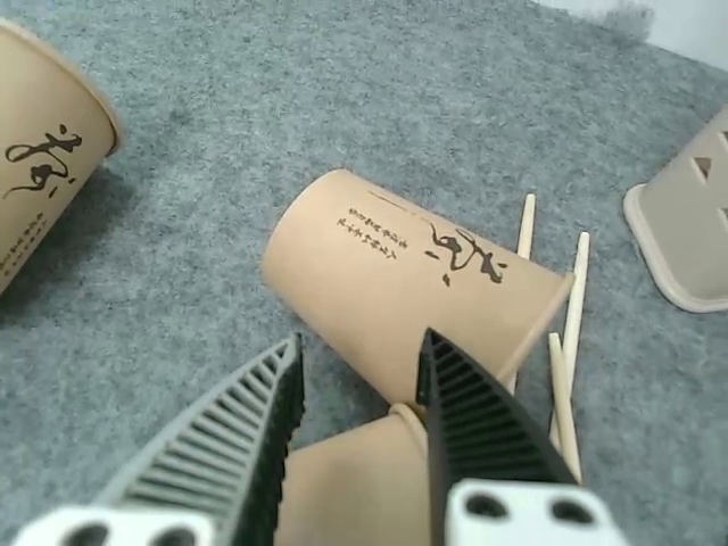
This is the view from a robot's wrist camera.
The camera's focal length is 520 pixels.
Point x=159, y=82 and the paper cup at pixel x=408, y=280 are 7in apart.
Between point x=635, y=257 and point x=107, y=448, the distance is 9in.
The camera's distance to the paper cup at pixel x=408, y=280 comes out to 6in.
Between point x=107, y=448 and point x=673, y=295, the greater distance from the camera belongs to point x=673, y=295.
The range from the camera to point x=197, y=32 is 11in.
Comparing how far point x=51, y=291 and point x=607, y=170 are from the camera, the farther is point x=607, y=170.
